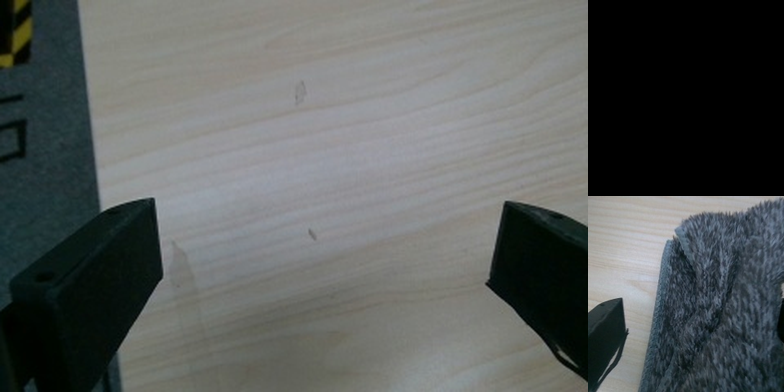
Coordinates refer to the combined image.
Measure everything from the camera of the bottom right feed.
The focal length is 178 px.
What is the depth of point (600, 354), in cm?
6.9
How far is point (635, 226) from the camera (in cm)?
16.8
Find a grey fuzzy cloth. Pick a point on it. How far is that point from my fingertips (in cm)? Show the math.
Where the fingertips would meet: pixel (699, 307), depth ≈ 11.2 cm
Grey fuzzy cloth: pixel (729, 302), depth ≈ 8.5 cm
Ahead = object depth - fingertip depth = 8.5 - 11.2 = -2.7 cm
Right of the fingertips ≈ 1.2 cm
Down from the fingertips ≈ -0.4 cm
Straight-line distance = √(ahead² + right² + down²) = √((-2.7)² + 1.2² + (-0.4)²) = 3.0 cm
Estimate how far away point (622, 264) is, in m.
0.151
